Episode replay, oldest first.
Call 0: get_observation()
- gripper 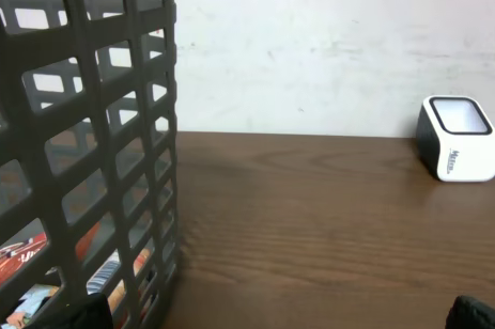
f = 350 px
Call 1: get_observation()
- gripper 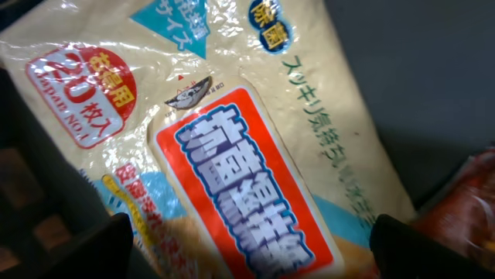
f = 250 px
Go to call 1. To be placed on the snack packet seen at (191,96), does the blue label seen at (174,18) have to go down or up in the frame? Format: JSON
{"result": "down"}
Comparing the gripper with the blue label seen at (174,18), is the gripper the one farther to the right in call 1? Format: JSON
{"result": true}
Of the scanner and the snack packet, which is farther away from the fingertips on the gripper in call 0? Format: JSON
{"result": "scanner"}
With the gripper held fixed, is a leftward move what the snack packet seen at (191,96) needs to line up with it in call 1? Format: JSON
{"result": false}
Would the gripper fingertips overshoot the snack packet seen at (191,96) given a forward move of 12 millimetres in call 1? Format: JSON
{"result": false}
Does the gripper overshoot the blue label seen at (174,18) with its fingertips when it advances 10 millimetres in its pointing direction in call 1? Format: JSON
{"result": false}
